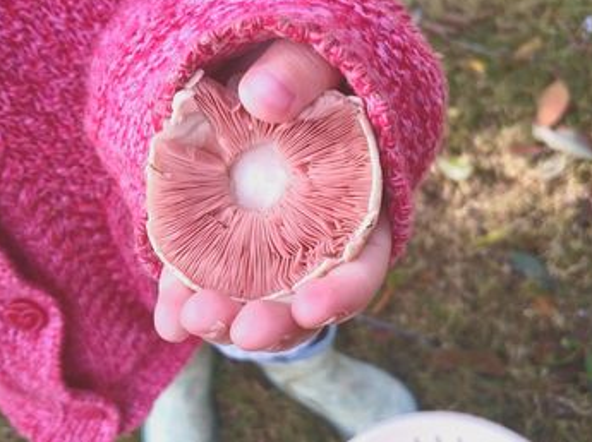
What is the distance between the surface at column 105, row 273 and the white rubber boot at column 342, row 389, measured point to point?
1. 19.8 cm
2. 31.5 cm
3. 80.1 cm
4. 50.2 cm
2.

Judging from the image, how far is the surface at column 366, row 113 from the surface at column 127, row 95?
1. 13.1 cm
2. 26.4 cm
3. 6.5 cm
1.

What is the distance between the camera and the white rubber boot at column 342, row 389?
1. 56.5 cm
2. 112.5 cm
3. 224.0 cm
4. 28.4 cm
2.

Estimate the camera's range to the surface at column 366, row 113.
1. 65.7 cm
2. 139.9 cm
1.

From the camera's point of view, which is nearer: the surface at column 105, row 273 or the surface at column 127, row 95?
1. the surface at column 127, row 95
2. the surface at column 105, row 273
1.

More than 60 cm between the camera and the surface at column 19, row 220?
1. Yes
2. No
1.

